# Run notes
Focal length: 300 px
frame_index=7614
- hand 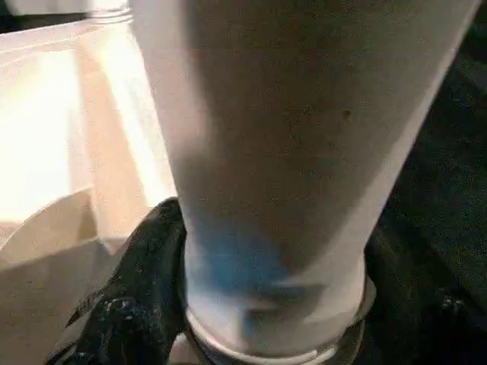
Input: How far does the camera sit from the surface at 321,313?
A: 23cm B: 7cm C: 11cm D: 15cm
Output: B
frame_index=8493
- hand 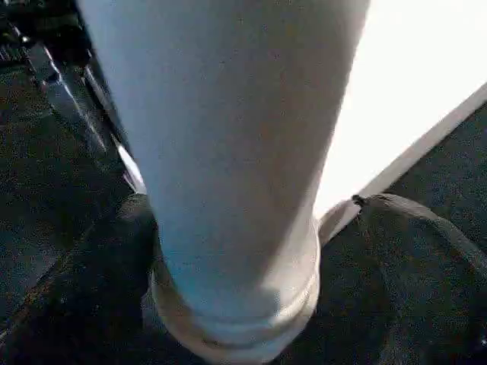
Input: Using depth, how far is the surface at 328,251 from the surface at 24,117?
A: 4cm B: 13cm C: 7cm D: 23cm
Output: D
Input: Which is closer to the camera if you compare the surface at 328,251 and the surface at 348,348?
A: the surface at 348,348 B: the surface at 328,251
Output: A
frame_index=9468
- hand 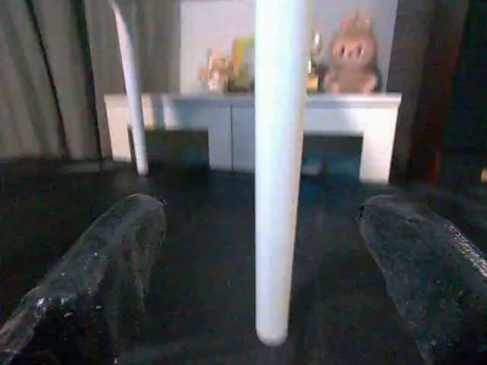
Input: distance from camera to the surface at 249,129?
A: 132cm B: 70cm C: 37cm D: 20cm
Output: B
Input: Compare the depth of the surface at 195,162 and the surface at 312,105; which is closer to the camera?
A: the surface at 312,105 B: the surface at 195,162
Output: A
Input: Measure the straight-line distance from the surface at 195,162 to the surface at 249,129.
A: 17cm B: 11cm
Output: A
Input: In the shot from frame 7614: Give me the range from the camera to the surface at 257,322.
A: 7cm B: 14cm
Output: A
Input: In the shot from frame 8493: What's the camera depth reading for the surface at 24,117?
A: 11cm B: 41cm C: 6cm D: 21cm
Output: D
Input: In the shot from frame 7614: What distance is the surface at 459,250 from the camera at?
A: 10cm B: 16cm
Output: B
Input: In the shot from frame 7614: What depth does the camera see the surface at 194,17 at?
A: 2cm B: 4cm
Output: B
